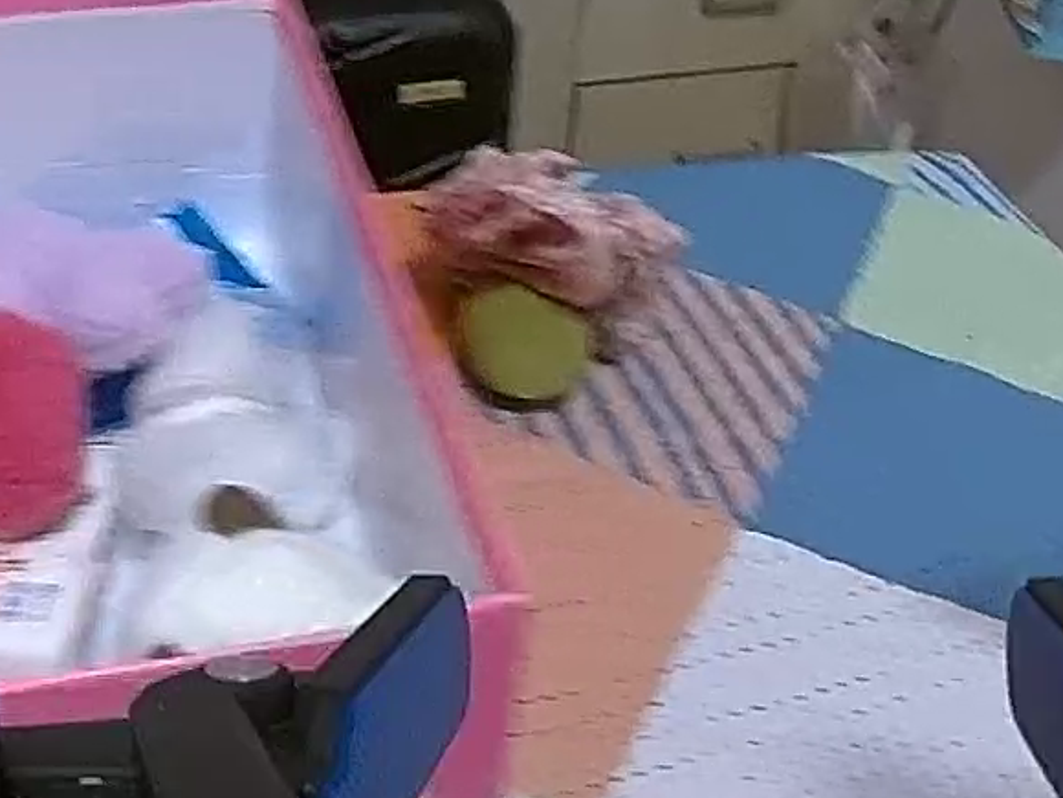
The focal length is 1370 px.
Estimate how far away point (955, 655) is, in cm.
38.8
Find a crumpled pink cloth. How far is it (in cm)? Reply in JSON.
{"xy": [545, 237], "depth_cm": 41.3}
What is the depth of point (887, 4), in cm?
142.2
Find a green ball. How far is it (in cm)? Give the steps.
Location: (525, 342)
Endpoints: (455, 317), (583, 381)
Size in the image = sqrt((583 - 455)^2 + (381 - 317)^2) = 143 px
True size: about 4.6 cm
Distance from the camera = focal length * true size / size in the image = 1370 * 4.6 / 143 = 44.1 cm
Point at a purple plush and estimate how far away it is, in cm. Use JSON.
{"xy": [48, 272], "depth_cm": 35.8}
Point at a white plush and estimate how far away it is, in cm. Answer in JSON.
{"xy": [242, 565], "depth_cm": 25.7}
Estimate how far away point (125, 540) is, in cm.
34.1
